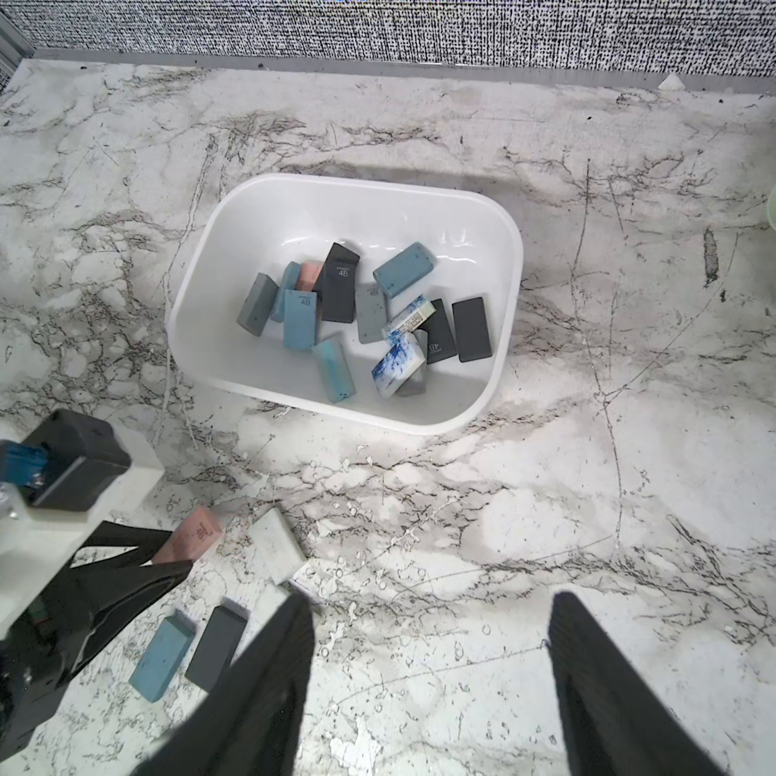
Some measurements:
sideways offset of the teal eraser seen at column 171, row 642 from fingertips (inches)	left 7
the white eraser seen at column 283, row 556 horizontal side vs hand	left
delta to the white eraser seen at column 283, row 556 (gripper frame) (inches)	left 4, down 6, forward 6
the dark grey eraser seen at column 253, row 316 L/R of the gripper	left
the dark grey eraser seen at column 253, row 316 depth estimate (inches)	14
